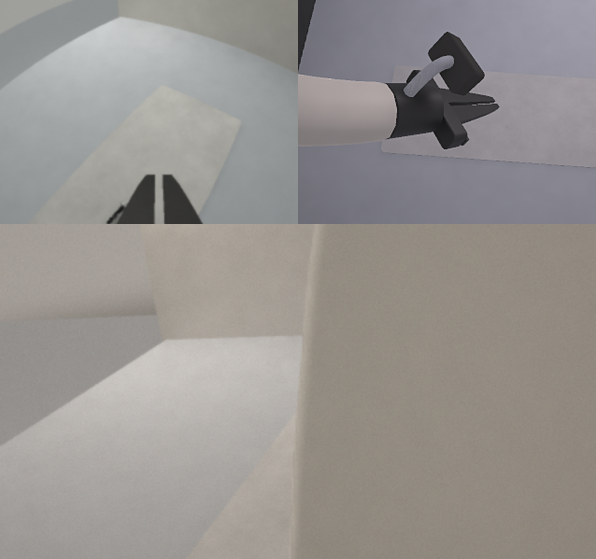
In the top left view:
(1) Fingertips to the bolt: how far (inches)? Return JSON.
Solution: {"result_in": 5.9}
